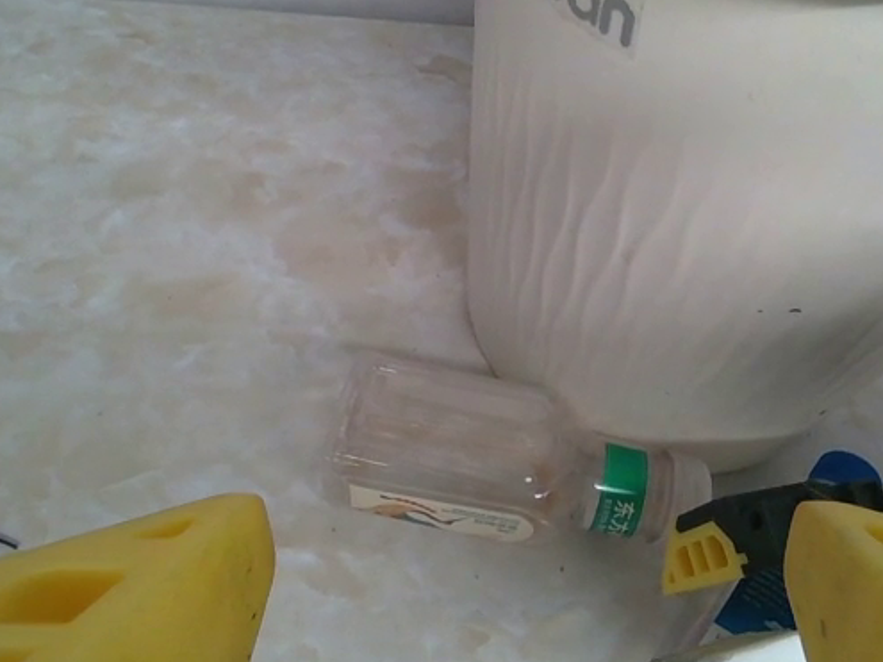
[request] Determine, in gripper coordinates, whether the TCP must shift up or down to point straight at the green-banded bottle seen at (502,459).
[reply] down
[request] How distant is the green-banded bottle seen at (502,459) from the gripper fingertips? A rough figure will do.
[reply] 21 cm
